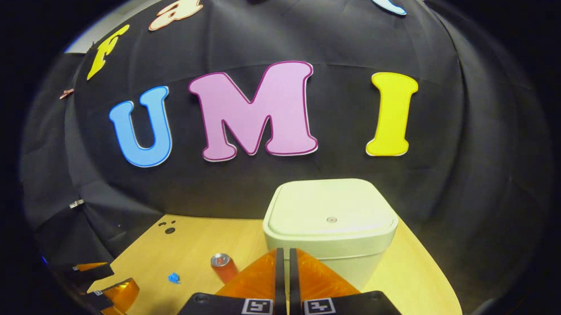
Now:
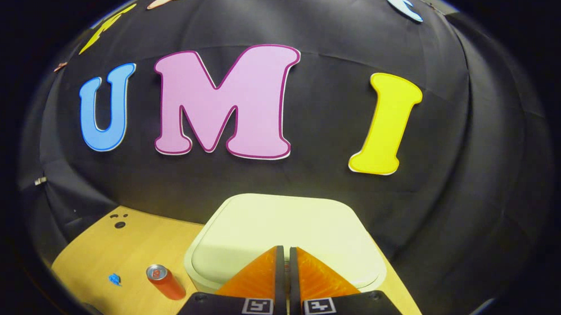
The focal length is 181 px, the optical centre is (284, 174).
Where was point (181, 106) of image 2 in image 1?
[222, 120]
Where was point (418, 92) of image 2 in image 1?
[414, 83]
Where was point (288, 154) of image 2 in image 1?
[316, 148]
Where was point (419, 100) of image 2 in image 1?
[416, 89]
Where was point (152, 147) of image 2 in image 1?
[200, 157]
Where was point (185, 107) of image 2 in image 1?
[226, 121]
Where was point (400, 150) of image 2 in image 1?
[407, 133]
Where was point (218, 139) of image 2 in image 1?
[258, 143]
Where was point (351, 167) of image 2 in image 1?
[368, 152]
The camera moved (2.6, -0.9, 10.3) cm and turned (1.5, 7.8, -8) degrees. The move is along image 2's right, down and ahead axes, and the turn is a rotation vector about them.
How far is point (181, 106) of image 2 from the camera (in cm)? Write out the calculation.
In image 1: (222, 120)
Lens distortion: too large to triangulate
Depth ≈ 34.7 cm
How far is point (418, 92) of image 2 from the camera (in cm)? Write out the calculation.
In image 1: (414, 83)
Lens distortion: too large to triangulate
Depth ≈ 32.3 cm
